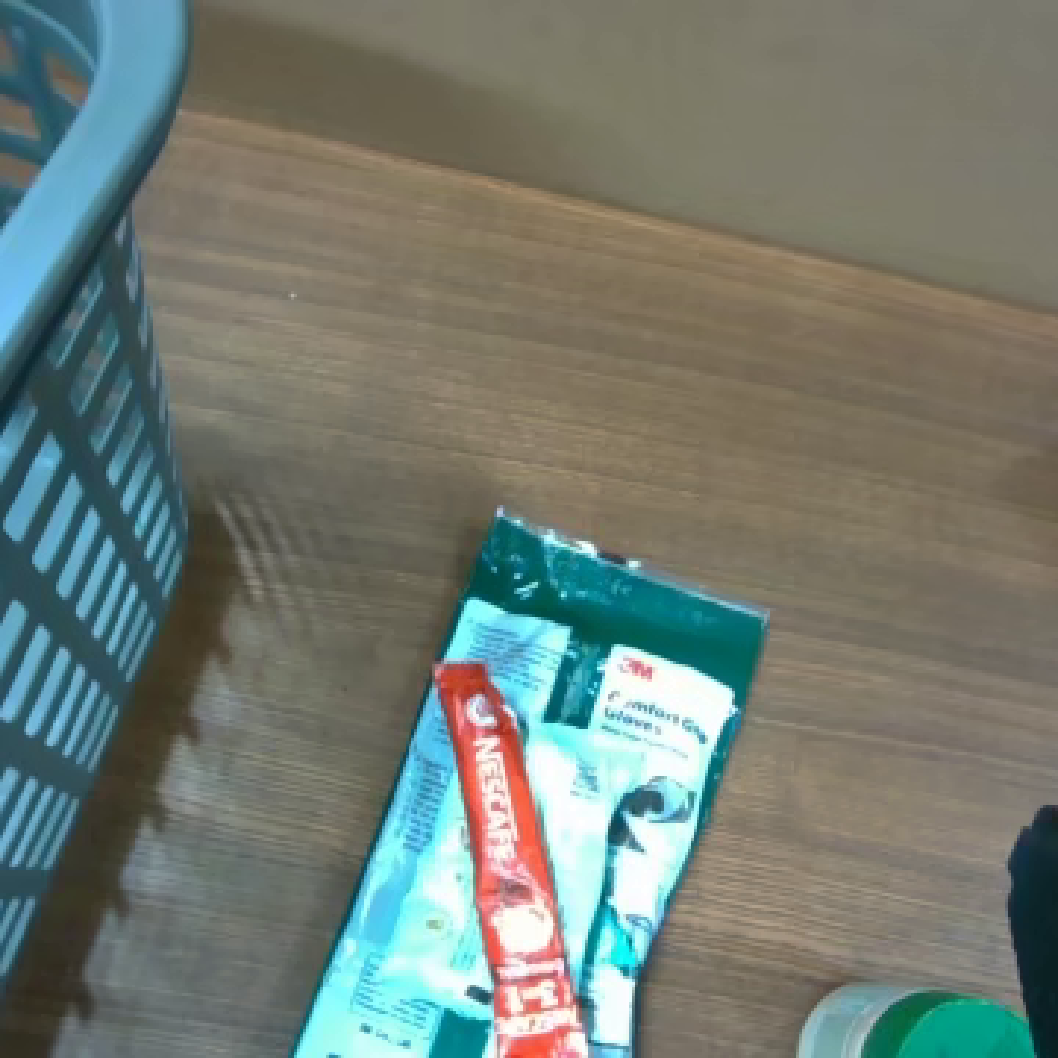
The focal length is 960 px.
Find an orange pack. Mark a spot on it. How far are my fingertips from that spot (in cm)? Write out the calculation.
Where the fingertips would meet: at (505, 868), depth ≈ 9.5 cm
Orange pack: at (533, 997), depth ≈ 34.6 cm
Forward = object depth - fingertip depth = 34.6 - 9.5 = 25.1 cm
Right of the fingertips ≈ 0.8 cm
Down from the fingertips ≈ 13.6 cm
Straight-line distance = sqrt(forward^2 + right^2 + down^2) = sqrt(25.1^2 + 0.8^2 + 13.6^2) = 28.6 cm
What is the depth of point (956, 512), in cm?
49.7
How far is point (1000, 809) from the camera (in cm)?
43.9
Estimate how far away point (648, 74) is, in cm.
47.2
